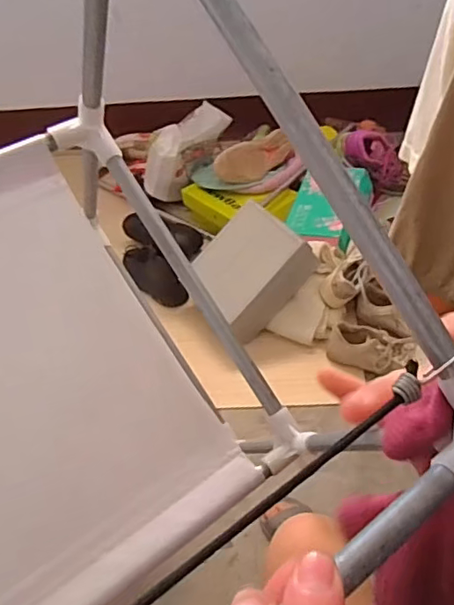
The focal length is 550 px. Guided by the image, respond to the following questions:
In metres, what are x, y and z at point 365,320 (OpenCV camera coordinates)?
(0.362, 0.049, 1.387)

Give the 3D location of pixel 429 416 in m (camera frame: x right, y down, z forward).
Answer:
(0.076, 0.043, 0.196)

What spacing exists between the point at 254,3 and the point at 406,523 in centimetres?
210.7

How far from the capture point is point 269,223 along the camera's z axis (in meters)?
1.42

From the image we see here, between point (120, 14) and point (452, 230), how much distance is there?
1720 mm

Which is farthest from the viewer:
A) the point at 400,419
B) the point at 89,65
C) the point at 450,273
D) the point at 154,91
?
the point at 154,91

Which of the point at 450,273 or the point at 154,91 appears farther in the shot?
the point at 154,91

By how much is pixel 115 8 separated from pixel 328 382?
1.90 m

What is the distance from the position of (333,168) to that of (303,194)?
1425mm

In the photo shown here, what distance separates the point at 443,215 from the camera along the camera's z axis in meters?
0.49

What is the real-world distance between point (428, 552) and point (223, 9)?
0.773 ft

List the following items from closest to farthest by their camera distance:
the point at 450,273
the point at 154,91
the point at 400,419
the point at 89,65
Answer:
1. the point at 400,419
2. the point at 89,65
3. the point at 450,273
4. the point at 154,91

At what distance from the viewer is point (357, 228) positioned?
0.652 ft

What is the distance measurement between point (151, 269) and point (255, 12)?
1.06 meters

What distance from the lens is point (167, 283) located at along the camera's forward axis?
5.066 feet

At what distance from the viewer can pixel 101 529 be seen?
0.36 meters

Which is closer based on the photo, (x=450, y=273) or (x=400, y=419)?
(x=400, y=419)

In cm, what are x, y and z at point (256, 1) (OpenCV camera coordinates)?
(11.2, -102.2, 196.7)

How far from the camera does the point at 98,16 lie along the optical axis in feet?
1.01

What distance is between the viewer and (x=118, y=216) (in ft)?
5.86

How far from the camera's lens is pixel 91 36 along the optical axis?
1.052 ft

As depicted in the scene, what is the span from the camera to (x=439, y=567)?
227 mm
